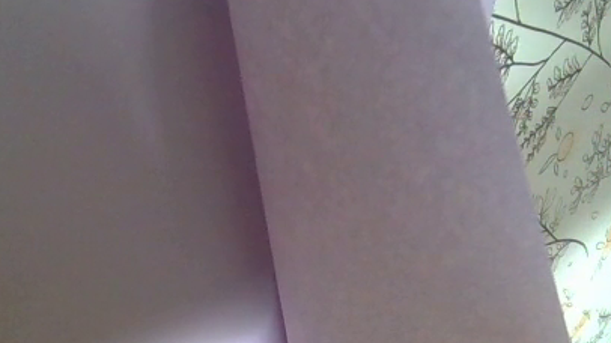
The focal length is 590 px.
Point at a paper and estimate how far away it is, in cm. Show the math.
Location: (422, 313)
Opposite edges: (275, 258), (531, 213)
Size in pixels = sqrt((531 - 275)^2 + (258 - 213)^2) = 260 px
Physical size: about 3.7 cm
Distance from the camera = focal length * physical size / size in pixels = 590 * 3.7 / 260 = 8.4 cm
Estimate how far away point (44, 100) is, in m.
0.064
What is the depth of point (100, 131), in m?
0.070
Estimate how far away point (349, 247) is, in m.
0.084
